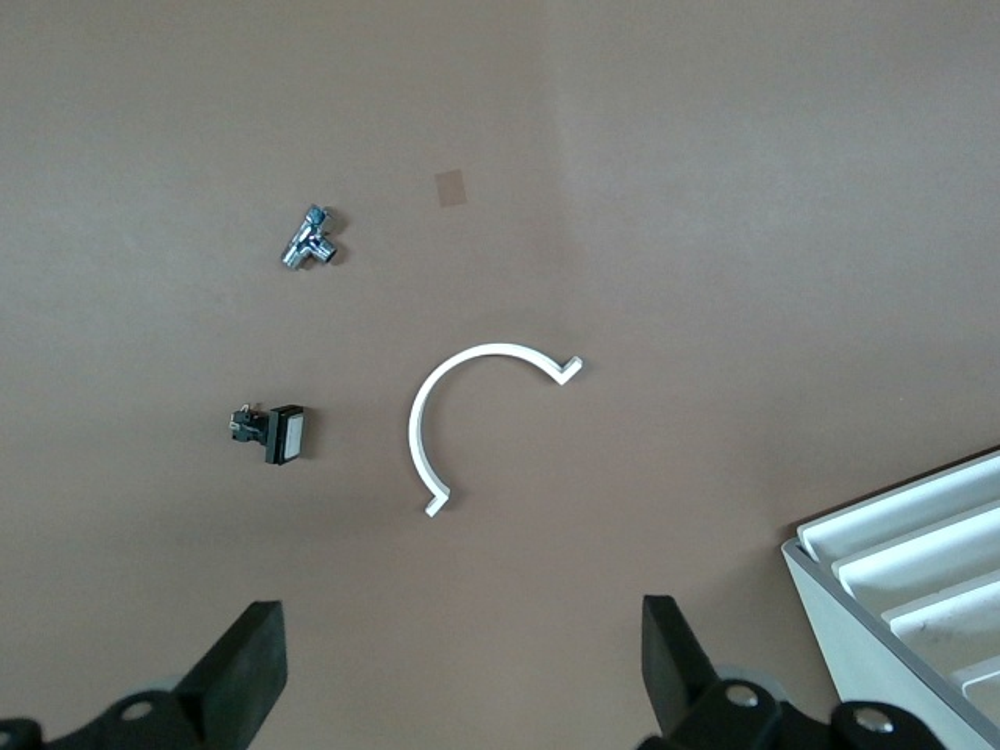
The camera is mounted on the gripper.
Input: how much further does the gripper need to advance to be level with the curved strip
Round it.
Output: ~38 centimetres
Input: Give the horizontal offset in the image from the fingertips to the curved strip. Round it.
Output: right: 6 centimetres
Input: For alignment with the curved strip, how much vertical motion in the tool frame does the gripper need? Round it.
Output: up: 4 centimetres
